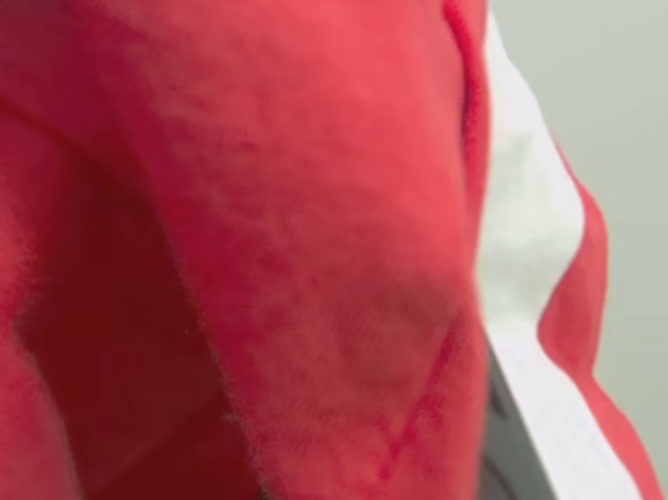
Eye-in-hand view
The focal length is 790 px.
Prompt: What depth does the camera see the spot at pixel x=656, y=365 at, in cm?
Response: The depth is 54.5 cm.

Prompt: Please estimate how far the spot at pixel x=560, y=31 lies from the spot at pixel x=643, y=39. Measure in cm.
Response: Somewhere around 5.6 cm.

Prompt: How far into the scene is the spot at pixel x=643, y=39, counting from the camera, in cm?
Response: Roughly 50.6 cm from the viewpoint.

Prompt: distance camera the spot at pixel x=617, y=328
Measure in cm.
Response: The camera is 55.1 cm from the spot at pixel x=617, y=328.

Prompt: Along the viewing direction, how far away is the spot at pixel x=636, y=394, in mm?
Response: Depth: 554 mm.

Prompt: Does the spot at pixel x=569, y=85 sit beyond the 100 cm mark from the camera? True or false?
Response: False

